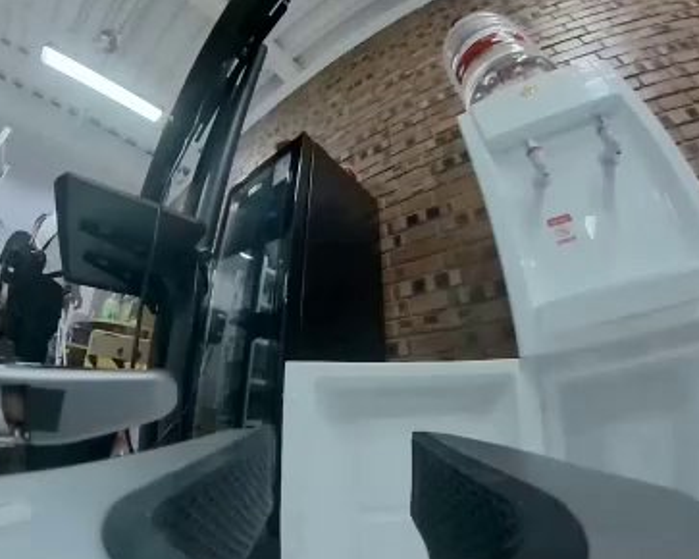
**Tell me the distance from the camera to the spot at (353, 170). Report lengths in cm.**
122.2 cm.

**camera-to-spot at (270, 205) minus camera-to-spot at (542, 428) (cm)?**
44.5 cm.

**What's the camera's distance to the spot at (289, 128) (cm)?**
173.6 cm.

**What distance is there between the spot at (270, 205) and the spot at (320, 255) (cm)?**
19.6 cm.

